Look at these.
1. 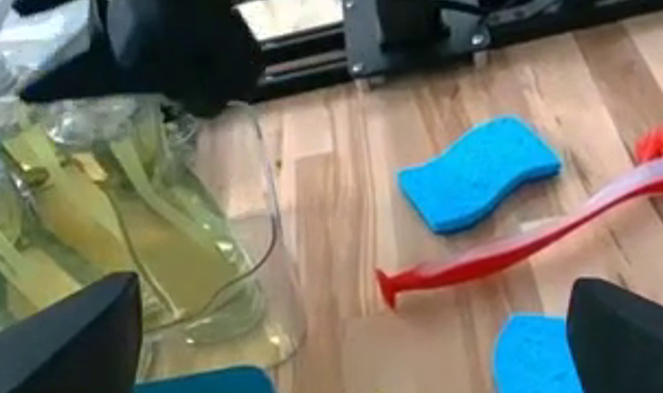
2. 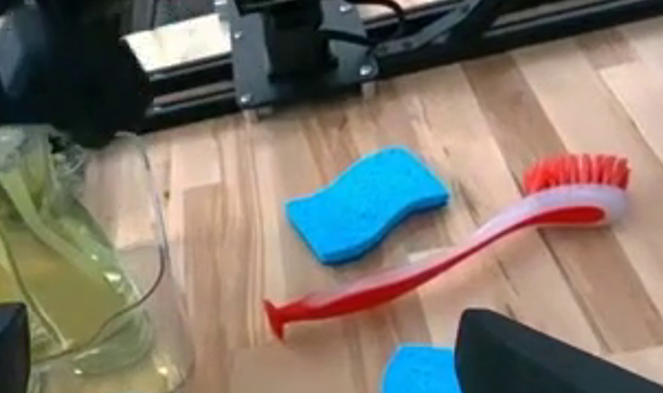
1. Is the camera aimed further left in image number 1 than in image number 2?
yes
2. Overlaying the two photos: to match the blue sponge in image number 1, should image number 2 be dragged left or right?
right
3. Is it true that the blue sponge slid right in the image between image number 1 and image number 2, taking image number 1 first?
no
